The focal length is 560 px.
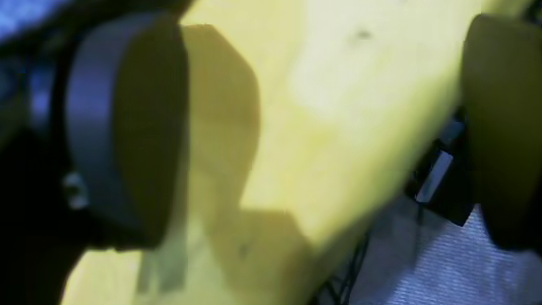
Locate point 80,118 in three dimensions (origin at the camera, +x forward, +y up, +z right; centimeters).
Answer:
(7.9, 0.5, -2.5)

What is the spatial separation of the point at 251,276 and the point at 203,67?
0.045 meters

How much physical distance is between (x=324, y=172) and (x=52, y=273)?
5.3 cm

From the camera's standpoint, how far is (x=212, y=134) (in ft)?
0.392

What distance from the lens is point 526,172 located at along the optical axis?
0.078 metres

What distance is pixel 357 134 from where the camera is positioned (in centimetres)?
11.5

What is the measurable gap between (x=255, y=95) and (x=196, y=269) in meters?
0.039

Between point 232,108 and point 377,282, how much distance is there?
729 millimetres

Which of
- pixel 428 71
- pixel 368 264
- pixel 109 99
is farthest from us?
pixel 368 264

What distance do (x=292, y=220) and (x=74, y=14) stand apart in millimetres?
58

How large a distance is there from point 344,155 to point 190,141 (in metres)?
0.032

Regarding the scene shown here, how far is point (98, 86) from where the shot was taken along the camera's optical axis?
0.079m

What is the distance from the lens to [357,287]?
807mm

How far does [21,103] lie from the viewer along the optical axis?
0.086 metres

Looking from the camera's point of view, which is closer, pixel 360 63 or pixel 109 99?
pixel 109 99

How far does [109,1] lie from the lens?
10.4 centimetres

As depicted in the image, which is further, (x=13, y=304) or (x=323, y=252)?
(x=323, y=252)

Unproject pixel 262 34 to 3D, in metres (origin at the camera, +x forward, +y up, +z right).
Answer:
(0.115, 0.025, -0.001)

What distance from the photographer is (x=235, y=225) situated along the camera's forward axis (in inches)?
4.79

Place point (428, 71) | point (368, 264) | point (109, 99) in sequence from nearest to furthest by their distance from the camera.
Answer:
point (109, 99), point (428, 71), point (368, 264)

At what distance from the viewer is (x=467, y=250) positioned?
0.784m

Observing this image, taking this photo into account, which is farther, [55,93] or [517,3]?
[517,3]

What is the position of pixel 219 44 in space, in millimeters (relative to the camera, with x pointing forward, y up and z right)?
(117, 23, -10)
